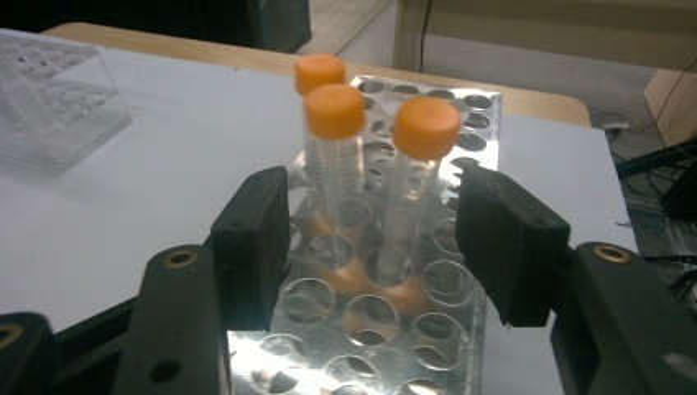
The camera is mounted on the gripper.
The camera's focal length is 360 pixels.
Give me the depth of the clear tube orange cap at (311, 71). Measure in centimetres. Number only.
14.1

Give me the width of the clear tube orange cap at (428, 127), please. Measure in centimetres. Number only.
2.1

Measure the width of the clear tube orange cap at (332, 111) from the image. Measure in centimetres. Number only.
2.0

